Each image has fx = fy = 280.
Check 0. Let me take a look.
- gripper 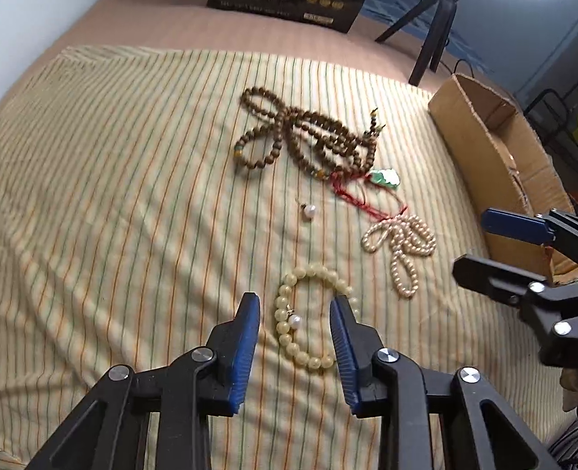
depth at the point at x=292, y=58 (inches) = 10.7
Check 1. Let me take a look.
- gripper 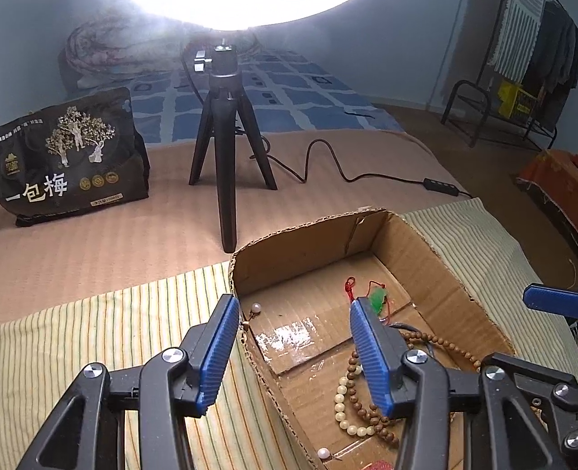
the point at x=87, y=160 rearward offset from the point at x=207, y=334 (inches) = 6.7
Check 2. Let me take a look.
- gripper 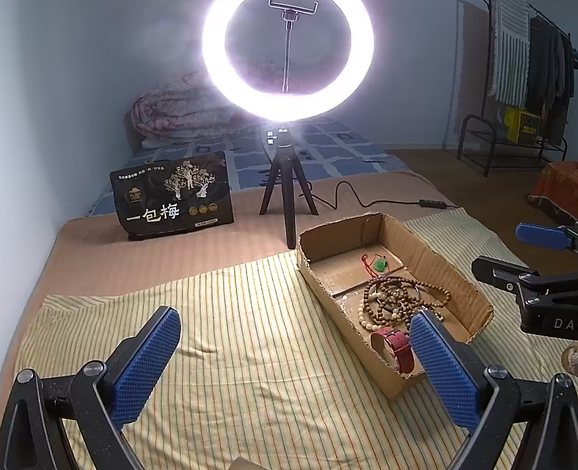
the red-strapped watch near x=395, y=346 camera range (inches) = 9.8
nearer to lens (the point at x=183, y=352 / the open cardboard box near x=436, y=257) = point at x=183, y=352
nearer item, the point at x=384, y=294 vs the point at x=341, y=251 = point at x=384, y=294
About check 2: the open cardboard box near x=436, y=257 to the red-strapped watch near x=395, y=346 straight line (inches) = 6.9
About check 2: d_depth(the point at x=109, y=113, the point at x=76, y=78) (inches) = 10.4
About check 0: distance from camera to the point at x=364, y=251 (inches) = 7.5
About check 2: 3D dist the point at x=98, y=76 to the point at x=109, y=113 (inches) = 6.4
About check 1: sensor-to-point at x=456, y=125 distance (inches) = 61.0
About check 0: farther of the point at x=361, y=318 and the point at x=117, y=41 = point at x=117, y=41
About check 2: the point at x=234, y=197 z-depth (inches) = 25.7
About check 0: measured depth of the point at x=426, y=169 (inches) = 9.6
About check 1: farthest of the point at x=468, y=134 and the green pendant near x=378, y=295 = point at x=468, y=134
